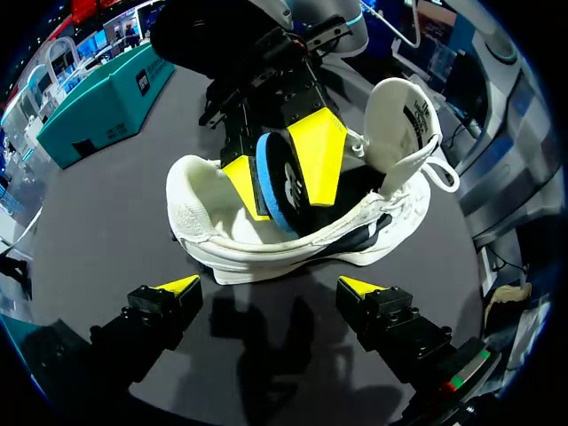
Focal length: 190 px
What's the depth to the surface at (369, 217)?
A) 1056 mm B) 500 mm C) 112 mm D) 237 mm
C
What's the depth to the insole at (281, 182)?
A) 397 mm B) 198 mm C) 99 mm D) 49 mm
C
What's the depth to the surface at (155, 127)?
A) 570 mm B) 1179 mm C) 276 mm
C
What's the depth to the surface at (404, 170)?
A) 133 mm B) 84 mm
B
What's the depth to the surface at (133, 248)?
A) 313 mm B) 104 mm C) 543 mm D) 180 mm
D
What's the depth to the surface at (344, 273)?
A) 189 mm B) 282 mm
A
